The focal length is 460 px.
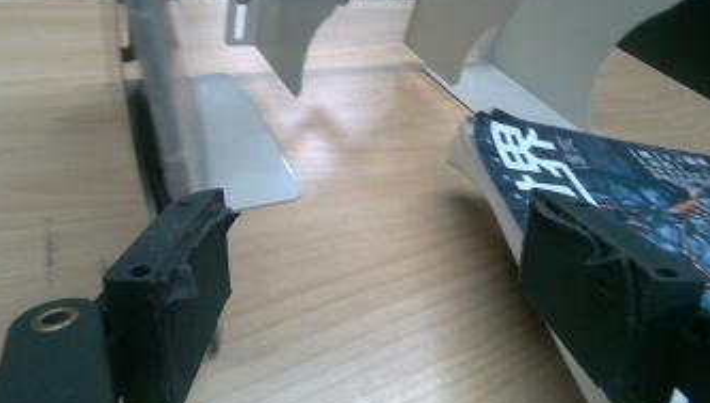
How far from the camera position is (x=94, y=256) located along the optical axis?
0.202 meters

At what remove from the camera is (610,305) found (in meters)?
0.075

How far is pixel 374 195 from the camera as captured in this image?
0.280 meters

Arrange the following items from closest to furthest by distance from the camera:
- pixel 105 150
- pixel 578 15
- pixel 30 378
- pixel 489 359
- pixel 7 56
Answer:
pixel 30 378, pixel 489 359, pixel 105 150, pixel 7 56, pixel 578 15

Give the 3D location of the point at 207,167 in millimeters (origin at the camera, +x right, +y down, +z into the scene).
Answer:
(-84, -19, 257)

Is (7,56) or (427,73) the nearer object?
(7,56)

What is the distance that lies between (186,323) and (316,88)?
300 mm

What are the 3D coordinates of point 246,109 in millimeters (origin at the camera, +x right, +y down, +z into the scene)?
(-74, -62, 308)

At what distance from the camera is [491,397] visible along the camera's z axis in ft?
0.663

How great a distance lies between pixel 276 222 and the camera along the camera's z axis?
0.800 feet

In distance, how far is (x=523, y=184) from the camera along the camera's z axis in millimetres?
233

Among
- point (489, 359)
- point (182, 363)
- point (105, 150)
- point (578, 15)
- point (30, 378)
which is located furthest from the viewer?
point (578, 15)

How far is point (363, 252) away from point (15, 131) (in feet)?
0.669

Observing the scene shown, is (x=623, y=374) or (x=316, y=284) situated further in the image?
(x=316, y=284)

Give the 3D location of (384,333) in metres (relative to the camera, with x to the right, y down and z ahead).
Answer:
(0.013, 0.060, 0.212)

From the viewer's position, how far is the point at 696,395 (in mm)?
67

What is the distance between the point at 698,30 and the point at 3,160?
51.89 inches

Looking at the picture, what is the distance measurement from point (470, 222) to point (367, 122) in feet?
0.349

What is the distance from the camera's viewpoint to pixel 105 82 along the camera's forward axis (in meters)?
0.296

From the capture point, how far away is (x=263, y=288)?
0.697 ft

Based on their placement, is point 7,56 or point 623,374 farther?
point 7,56

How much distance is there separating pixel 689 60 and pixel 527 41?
902mm
